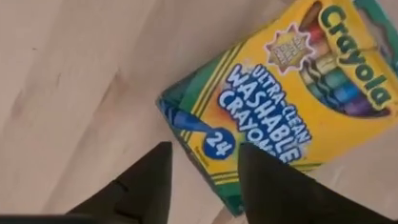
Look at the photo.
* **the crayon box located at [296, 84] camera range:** 14 centimetres
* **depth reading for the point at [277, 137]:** 15 centimetres
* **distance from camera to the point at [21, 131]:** 19 centimetres
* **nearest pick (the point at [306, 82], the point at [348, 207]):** The point at [348, 207]
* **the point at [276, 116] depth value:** 15 centimetres
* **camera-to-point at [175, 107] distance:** 15 centimetres
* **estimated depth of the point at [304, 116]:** 15 centimetres
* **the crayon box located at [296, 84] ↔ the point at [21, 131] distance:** 16 centimetres
